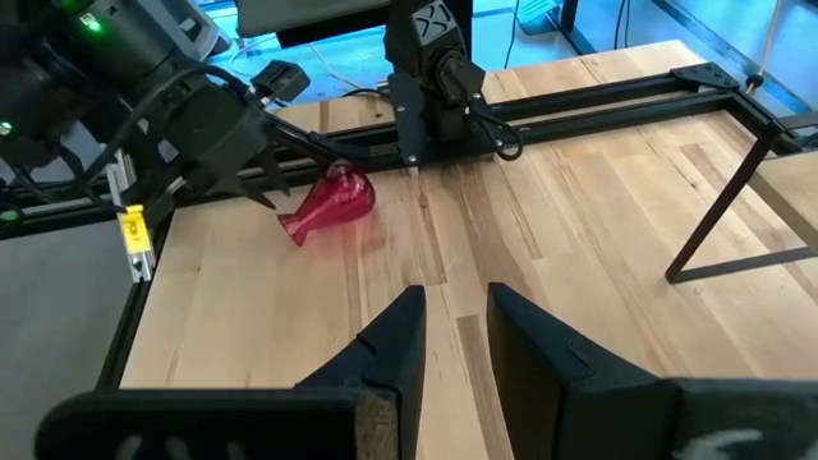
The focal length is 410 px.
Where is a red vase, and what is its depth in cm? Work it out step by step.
Location: (339, 202)
Endpoints: (296, 241), (363, 175)
Span in pixels = √((363 - 296)² + (241 - 175)²) = 94 px
Physical span ≈ 10.3 cm
Depth = focal length · physical span / span in pixels = 410 · 10.3 / 94 = 44.9 cm
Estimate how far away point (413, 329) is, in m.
0.078
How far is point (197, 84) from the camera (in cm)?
29.8
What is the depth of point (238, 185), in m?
0.363
